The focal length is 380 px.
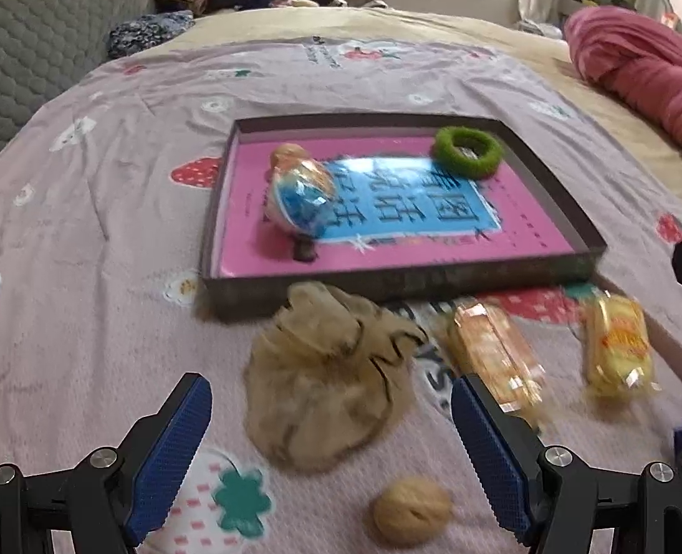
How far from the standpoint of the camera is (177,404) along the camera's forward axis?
0.312ft

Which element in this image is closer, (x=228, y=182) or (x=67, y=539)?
(x=67, y=539)

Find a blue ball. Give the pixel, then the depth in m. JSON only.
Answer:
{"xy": [301, 199], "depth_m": 0.260}

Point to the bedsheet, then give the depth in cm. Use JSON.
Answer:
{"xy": [30, 236], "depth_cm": 27.4}

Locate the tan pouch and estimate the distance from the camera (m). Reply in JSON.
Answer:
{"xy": [326, 379], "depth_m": 0.179}

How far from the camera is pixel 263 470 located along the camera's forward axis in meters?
0.167

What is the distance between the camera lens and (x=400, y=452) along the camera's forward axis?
178 millimetres

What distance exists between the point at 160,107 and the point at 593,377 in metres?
0.569

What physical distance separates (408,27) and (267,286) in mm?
1119

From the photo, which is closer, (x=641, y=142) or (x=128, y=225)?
(x=128, y=225)

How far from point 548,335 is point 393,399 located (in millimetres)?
134

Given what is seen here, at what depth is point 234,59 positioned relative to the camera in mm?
605

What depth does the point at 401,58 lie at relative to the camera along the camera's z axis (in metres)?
0.635

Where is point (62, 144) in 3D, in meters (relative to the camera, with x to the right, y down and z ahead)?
(-0.374, -0.178, 0.397)

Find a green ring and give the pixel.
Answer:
(467,153)

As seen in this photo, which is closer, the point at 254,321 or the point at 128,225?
the point at 254,321

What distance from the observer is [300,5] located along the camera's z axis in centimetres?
150.1

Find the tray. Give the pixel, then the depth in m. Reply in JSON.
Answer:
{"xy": [560, 199], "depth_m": 0.315}

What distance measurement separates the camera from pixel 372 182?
34.3cm

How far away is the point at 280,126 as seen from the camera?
1.257 ft

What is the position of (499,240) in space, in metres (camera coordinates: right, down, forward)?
(0.130, -0.030, 0.296)

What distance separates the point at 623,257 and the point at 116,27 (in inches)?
53.72

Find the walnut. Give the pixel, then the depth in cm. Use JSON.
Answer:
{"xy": [411, 511], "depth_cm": 13.9}
